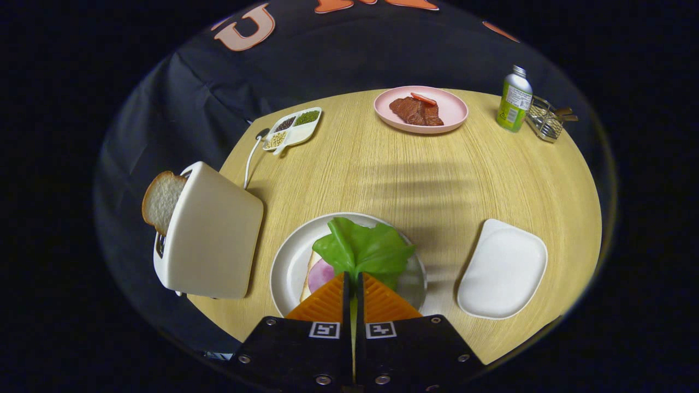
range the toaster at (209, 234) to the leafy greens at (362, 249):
20.9 centimetres
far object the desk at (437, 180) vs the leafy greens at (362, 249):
The desk
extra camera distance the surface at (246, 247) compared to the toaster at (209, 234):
6.8 centimetres
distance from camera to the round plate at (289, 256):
24.3 centimetres
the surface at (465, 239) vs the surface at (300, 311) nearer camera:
The surface at (300, 311)
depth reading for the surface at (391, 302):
9.4 centimetres
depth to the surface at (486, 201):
21.5 centimetres
